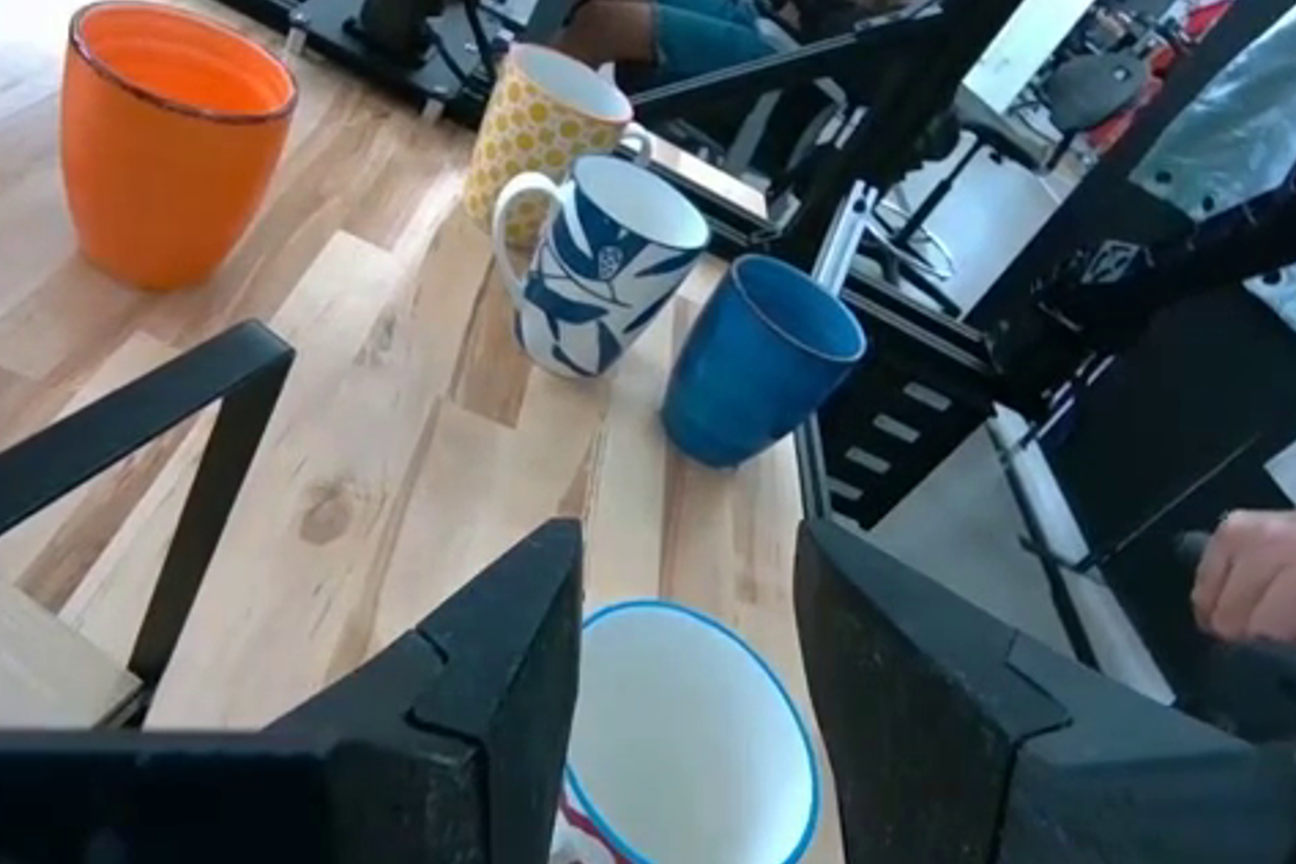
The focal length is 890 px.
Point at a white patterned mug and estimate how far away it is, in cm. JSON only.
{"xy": [624, 231], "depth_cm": 45.0}
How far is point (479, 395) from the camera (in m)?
0.47
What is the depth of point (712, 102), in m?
0.67
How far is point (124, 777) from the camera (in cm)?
3.4
